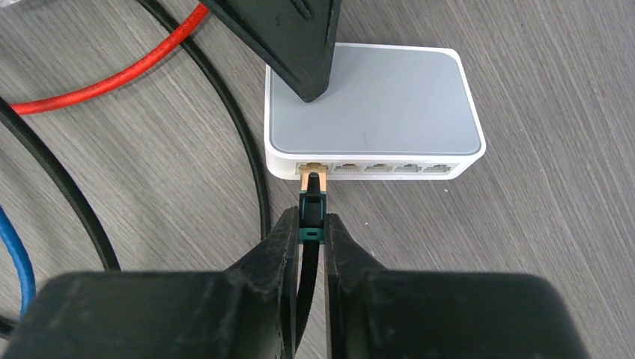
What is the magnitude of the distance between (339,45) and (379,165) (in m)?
0.063

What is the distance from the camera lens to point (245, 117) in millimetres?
188

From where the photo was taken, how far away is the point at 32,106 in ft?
0.539

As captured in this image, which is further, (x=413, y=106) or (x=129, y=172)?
(x=129, y=172)

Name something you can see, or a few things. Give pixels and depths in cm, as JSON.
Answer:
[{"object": "switch", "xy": [374, 112], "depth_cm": 14.9}, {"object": "plug", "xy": [311, 203], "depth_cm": 13.8}]

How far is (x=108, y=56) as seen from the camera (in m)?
0.171

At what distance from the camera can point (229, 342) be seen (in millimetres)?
40

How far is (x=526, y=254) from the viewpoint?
23.6cm

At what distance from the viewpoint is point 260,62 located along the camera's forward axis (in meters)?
0.182

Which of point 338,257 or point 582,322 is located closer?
point 338,257

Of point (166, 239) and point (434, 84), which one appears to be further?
point (166, 239)

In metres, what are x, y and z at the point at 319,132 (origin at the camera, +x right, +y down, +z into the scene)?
(0.000, -0.021, 0.142)

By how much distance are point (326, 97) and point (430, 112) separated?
0.163ft

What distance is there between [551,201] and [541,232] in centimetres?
2.4

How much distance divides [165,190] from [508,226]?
0.755 feet

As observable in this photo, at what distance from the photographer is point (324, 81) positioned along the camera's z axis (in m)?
0.143

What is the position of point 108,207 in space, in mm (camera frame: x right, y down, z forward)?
(-123, 16, 187)

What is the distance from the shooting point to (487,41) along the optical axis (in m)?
0.198
